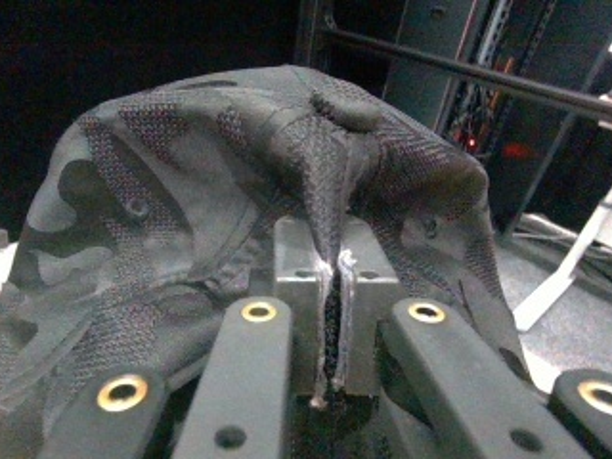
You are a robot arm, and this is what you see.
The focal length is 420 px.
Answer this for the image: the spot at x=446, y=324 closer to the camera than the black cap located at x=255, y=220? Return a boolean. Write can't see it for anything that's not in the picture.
True

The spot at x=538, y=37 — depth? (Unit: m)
1.834 m.

